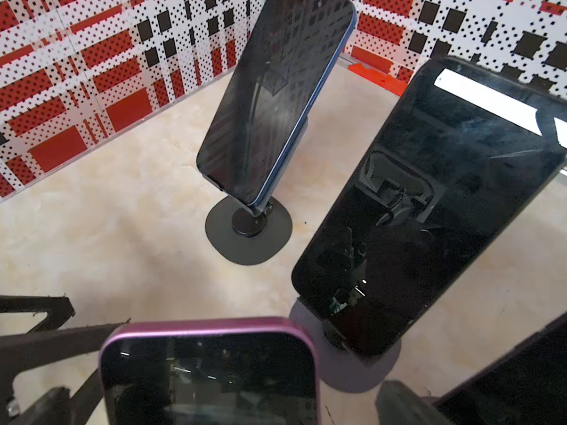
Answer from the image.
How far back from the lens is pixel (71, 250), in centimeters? 28.7
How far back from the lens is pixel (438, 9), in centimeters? 43.0
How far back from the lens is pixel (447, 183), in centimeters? 17.3
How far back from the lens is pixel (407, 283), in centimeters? 18.5
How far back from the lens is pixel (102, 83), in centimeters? 40.0
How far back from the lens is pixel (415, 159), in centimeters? 17.9
